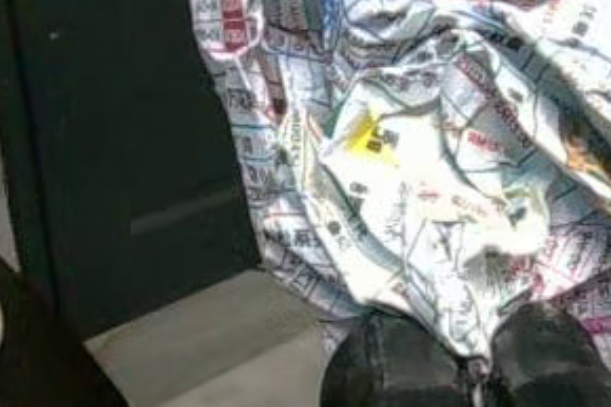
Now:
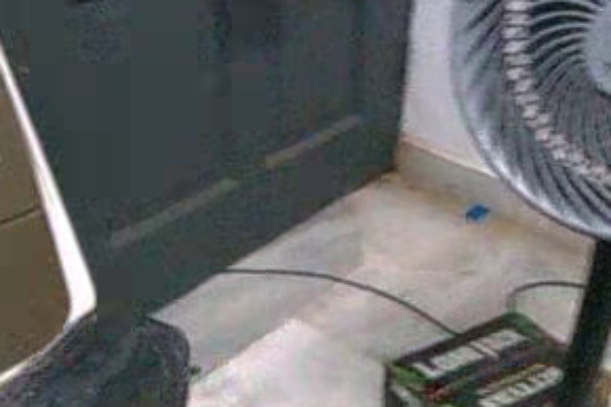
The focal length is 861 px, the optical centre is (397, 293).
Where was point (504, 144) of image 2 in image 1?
hidden
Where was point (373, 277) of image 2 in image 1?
hidden
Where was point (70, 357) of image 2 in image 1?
on the gripper
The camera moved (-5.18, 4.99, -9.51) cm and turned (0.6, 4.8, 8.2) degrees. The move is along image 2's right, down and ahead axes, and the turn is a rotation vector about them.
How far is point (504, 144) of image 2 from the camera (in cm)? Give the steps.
Match in image 1: hidden, so can't triangulate
Depth by eye ~ 58.3 cm
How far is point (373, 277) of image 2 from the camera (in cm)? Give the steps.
Match in image 1: hidden, so can't triangulate
Depth by eye ~ 136.3 cm
